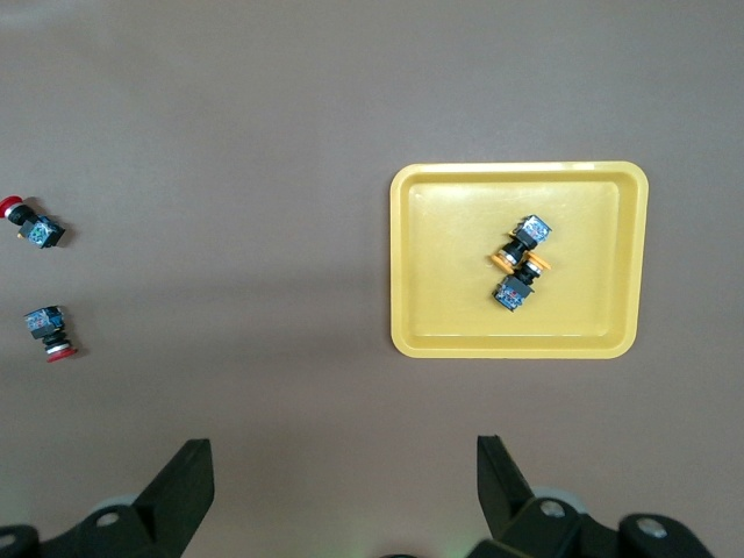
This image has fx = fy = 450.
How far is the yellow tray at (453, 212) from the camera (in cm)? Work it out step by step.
Physical span ≈ 33.4 cm
Edges: (391, 259), (641, 259)
Span in the image = 641 - 391 = 250 px
Distance = focal length * physical span / span in the image = 450 * 33.4 / 250 = 60.1 cm
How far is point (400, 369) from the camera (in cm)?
66.1
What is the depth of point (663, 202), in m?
0.602
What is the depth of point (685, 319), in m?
0.625
